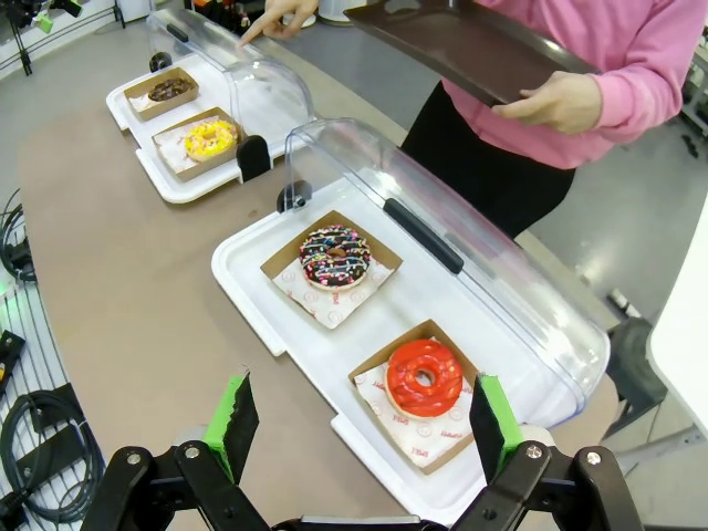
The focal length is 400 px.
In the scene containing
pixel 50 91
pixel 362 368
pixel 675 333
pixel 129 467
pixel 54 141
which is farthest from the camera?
pixel 50 91

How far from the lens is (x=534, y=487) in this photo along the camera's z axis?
7.7 cm

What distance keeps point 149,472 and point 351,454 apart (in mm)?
377

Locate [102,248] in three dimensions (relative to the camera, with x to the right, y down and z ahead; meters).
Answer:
(-0.393, -0.040, 0.538)

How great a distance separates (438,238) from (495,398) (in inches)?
9.49

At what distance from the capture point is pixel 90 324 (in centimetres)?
47.0

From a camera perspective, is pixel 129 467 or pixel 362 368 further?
pixel 362 368

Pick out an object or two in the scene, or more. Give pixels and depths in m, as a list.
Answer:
- dark sprinkled donut [335, 256]: 0.519 m
- red donut [424, 377]: 0.453 m

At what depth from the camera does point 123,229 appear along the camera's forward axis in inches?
22.04

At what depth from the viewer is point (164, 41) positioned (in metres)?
0.715

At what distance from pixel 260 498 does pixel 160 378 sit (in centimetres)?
19.0

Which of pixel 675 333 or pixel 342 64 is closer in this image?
pixel 675 333

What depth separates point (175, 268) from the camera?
1.744ft

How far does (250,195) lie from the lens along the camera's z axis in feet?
2.017

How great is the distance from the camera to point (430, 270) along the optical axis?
1.839 feet

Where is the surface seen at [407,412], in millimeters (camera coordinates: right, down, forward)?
(59, 153, 425)

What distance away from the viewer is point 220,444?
0.316ft

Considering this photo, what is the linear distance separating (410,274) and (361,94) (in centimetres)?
200.2
